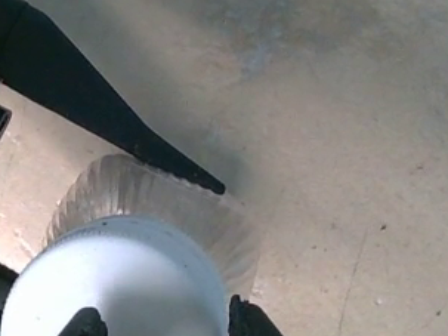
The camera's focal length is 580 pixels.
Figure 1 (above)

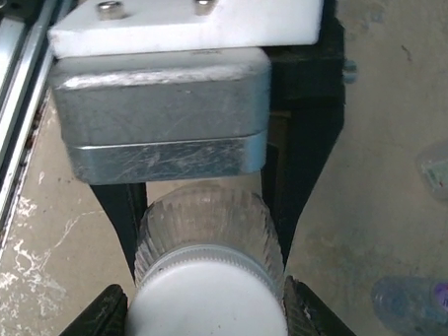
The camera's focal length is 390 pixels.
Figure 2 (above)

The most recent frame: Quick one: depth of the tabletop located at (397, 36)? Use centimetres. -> 46.7 centimeters
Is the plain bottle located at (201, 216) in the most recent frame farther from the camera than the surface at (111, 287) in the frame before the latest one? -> Yes
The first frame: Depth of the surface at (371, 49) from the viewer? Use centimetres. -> 30.4 centimeters
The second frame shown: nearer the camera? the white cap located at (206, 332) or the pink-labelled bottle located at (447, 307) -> The white cap
